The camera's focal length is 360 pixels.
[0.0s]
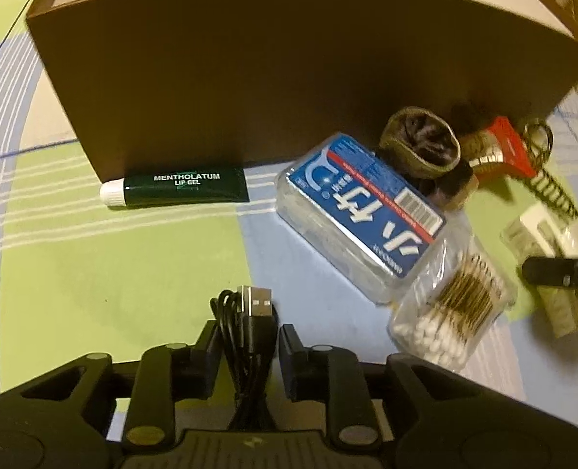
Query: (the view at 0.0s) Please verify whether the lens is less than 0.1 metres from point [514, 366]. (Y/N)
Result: N
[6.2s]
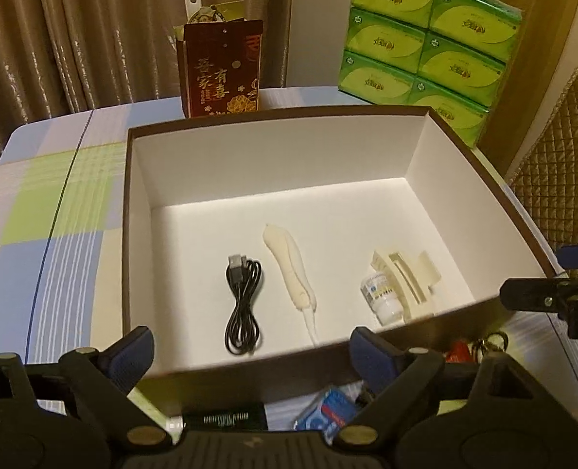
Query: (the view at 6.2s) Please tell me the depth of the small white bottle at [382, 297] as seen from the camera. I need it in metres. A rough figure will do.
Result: Looking through the camera, the small white bottle at [382, 297] is about 0.34 metres away.
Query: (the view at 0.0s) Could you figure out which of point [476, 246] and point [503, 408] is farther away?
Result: Given point [476, 246] and point [503, 408], the farther one from the lens is point [476, 246].
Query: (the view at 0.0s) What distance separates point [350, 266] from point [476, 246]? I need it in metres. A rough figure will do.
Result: Measured point to point, point [350, 266] and point [476, 246] are 0.07 metres apart.
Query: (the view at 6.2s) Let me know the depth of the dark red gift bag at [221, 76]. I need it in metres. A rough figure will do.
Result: As far as I can tell, the dark red gift bag at [221, 76] is 0.46 metres from the camera.
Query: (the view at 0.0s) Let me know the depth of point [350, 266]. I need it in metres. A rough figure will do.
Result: The camera is separated from point [350, 266] by 0.18 metres.
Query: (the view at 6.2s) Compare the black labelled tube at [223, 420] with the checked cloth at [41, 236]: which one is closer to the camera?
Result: Between the black labelled tube at [223, 420] and the checked cloth at [41, 236], the one more in the foreground is the black labelled tube.
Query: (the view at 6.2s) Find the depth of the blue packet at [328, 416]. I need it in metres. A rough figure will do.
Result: The distance from the camera to the blue packet at [328, 416] is 0.26 metres.
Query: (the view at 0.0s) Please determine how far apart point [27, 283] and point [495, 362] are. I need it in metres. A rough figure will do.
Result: distance from point [27, 283] to point [495, 362] is roughly 0.28 metres
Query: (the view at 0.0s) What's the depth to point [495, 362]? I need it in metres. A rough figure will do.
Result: Point [495, 362] sits 0.18 metres from the camera.
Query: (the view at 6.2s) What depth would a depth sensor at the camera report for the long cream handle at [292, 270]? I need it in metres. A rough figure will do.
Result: The long cream handle at [292, 270] is at a depth of 0.37 metres.
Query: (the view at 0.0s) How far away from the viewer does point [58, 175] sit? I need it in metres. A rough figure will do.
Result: The estimated depth of point [58, 175] from the camera is 0.20 metres.
